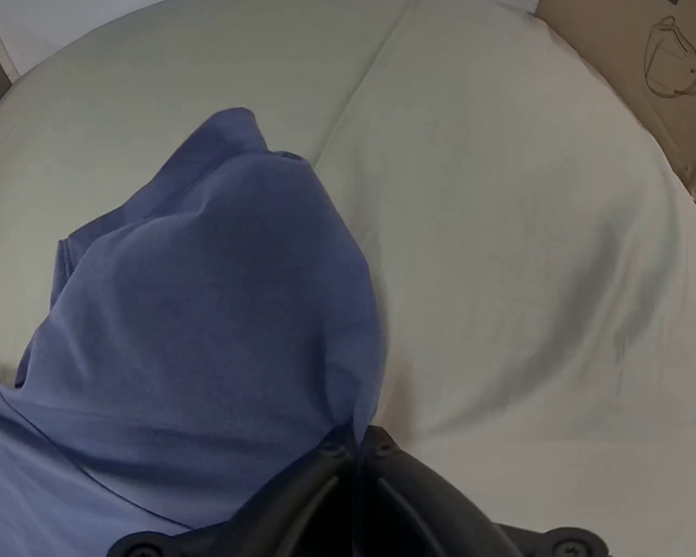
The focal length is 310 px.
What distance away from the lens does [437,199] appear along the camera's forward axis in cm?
14.0

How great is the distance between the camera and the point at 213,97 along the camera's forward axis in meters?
0.180

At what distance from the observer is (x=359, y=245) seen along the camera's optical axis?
126mm

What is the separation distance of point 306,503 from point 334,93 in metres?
0.213

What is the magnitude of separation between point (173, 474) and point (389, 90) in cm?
24.2

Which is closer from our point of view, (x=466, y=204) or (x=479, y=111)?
(x=466, y=204)

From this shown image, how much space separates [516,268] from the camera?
0.125 m

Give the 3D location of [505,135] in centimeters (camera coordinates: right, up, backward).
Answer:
(10.2, 9.5, -17.0)

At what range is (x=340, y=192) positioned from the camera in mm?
139

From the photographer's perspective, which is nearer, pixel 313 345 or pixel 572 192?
pixel 313 345

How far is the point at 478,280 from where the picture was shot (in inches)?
4.79

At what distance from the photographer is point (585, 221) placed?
0.143 metres

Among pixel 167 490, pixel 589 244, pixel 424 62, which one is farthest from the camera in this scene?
pixel 424 62

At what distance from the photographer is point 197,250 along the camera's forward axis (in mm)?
113

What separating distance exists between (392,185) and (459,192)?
0.034 meters

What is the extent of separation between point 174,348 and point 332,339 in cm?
6.1

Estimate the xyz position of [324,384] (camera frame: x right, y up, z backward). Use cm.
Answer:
(-0.8, -3.8, -10.5)

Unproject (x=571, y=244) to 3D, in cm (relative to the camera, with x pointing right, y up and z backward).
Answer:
(11.8, 2.0, -13.4)

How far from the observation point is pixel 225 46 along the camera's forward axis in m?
0.228

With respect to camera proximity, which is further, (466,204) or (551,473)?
(466,204)

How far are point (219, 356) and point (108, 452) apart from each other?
6.7 centimetres

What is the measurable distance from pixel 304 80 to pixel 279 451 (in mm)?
221

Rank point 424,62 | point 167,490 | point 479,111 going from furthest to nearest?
point 424,62 > point 479,111 > point 167,490
